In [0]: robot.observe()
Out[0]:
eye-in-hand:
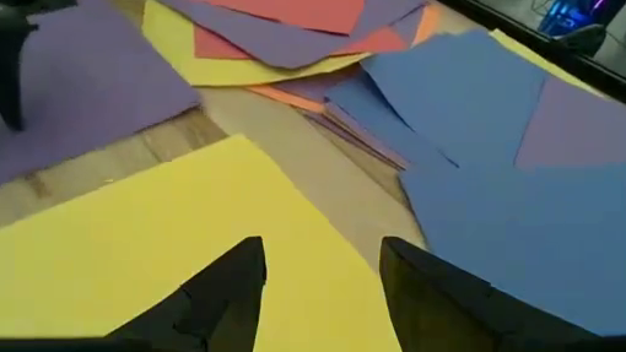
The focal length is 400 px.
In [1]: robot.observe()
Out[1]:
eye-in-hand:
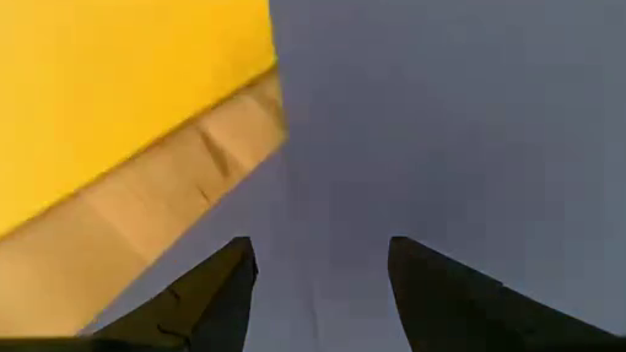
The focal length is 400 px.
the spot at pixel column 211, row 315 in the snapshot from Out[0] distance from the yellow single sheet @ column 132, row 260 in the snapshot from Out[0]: 0.20 meters
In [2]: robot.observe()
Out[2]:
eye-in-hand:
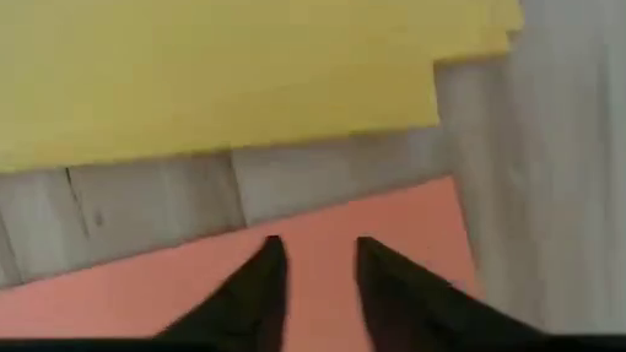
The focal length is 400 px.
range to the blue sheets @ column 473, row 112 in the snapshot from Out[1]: 0.11 meters
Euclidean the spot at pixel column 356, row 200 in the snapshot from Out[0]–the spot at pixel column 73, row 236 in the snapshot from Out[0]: 0.20 meters
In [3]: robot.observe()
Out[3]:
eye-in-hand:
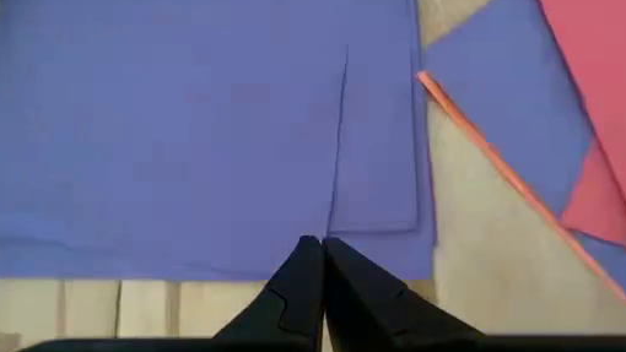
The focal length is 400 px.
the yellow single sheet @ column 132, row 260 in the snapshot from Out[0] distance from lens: 0.24 meters
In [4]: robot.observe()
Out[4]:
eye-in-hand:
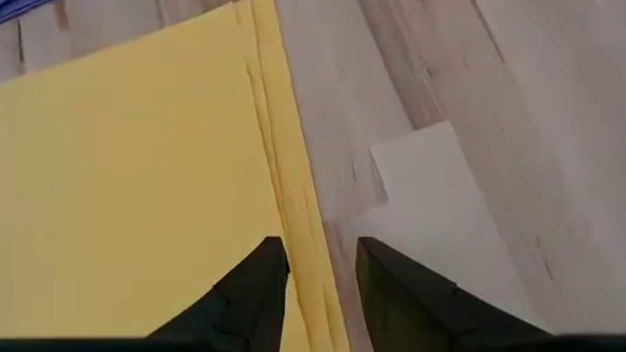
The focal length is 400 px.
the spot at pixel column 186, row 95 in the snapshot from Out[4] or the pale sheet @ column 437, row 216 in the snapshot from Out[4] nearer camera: the pale sheet @ column 437, row 216 in the snapshot from Out[4]
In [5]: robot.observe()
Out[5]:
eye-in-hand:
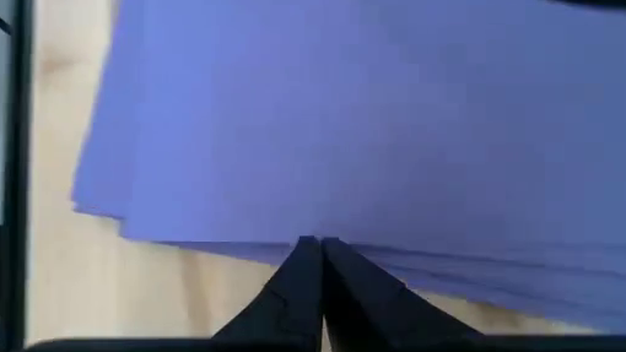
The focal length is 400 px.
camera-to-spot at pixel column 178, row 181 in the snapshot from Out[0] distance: 0.28 meters
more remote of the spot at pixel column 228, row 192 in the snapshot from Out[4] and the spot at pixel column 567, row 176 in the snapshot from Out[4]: the spot at pixel column 228, row 192 in the snapshot from Out[4]
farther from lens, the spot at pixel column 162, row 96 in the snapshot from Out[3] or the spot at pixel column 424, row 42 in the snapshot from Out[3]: the spot at pixel column 162, row 96 in the snapshot from Out[3]
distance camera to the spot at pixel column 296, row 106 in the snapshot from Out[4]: 0.24 meters
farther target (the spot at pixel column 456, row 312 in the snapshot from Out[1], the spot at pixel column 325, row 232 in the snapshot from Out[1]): the spot at pixel column 325, row 232 in the snapshot from Out[1]
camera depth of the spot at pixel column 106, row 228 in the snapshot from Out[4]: 0.24 meters
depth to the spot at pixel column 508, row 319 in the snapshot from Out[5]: 0.10 meters
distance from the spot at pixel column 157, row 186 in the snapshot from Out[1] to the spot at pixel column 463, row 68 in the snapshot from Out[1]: 0.10 meters
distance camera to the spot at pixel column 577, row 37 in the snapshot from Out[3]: 0.16 meters
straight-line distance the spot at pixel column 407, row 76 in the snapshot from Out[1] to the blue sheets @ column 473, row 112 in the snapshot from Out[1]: 0.02 meters
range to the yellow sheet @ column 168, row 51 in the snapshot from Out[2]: 0.15 meters
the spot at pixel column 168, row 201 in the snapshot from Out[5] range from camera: 0.14 meters
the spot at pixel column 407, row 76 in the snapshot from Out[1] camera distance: 0.11 meters
